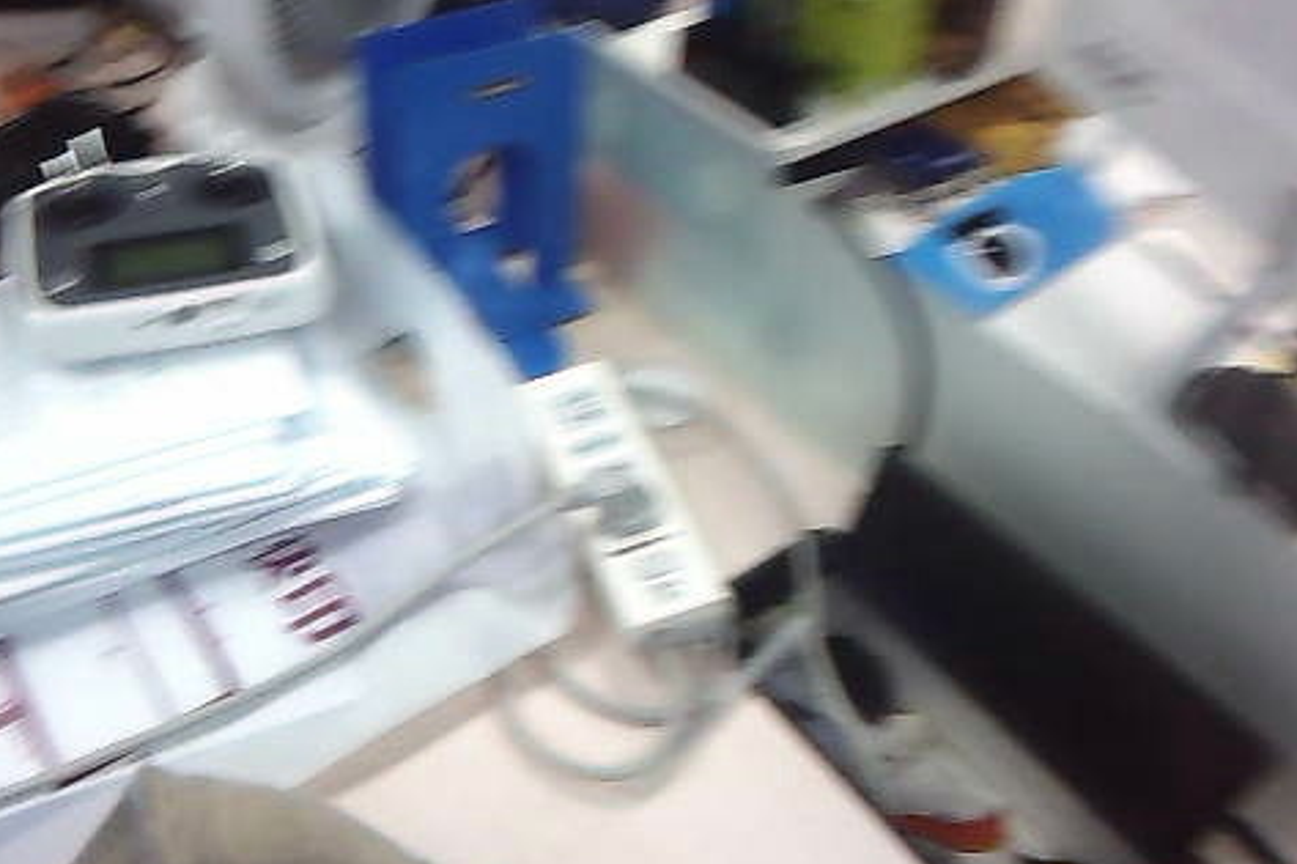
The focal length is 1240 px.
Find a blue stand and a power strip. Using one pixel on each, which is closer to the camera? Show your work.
Blue stand: pixel (467, 86), depth ~ 73.6 cm
Power strip: pixel (662, 588), depth ~ 65.4 cm
Compare the depths: 65.4 < 73.6
Closer to the camera: power strip
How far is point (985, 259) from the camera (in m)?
0.889
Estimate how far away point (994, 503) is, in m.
0.669
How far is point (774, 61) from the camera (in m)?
0.874
